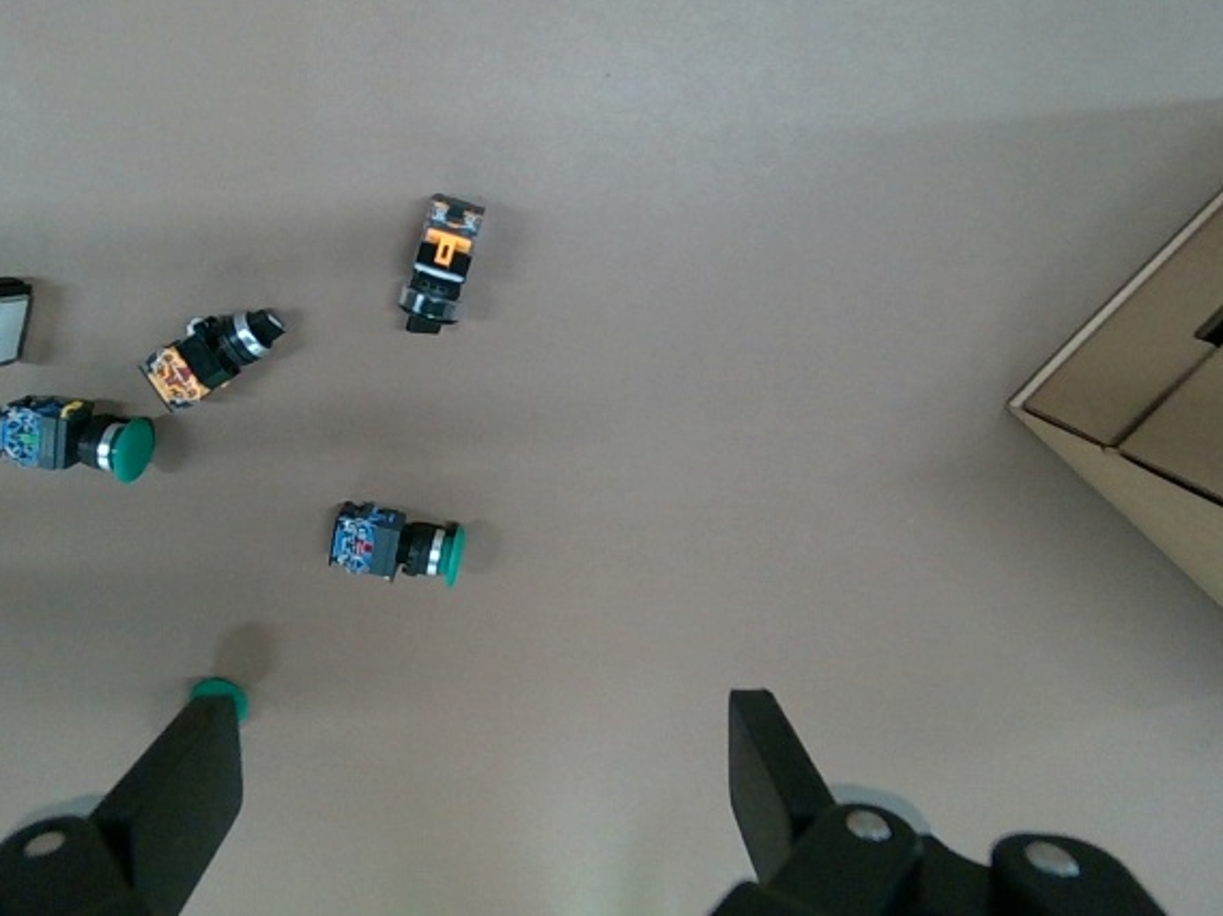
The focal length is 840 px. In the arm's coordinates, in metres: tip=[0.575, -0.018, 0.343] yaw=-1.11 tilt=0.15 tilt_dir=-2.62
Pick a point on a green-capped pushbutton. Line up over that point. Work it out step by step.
Green-capped pushbutton: at (394, 545)
Where the gripper would land: (510, 349)
Error right in the picture ~ -0.072 m
Error up in the picture ~ -0.113 m
Picture right, in the arm's axes = (cos(yaw), sin(yaw)) = (cos(-1.11), sin(-1.11)) = (0.445, -0.896)
Picture up, in the arm's axes = (-sin(yaw), cos(yaw)) = (0.896, 0.445)
Move = error right * picture right + error up * picture up = -0.072 * (0.445, -0.896) + (-0.113) * (0.896, 0.445) = (-0.133, 0.014) m
New position = tip + move = (0.575, -0.018) + (-0.133, 0.014) = (0.442, -0.004) m
Distance to move = sqrt((-0.133)**2 + 0.014**2) = 0.134 m
Lined up already (within 0.02 m)? 0.134 >= 0.02, so no
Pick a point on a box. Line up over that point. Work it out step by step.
Box: at (1140, 401)
Where the gripper would land: (510, 349)
Error right in the picture ~ 0.331 m
Error up in the picture ~ -0.017 m
Picture right, in the arm's axes = (cos(yaw), sin(yaw)) = (cos(-1.11), sin(-1.11)) = (0.445, -0.896)
Picture up, in the arm's axes = (-sin(yaw), cos(yaw)) = (0.896, 0.445)
Move = error right * picture right + error up * picture up = 0.331 * (0.445, -0.896) + (-0.017) * (0.896, 0.445) = (0.132, -0.304) m
New position = tip + move = (0.575, -0.018) + (0.132, -0.304) = (0.707, -0.322) m
Distance to move = sqrt(0.132**2 + (-0.304)**2) = 0.331 m
Lined up already (within 0.02 m)? 0.331 >= 0.02, so no
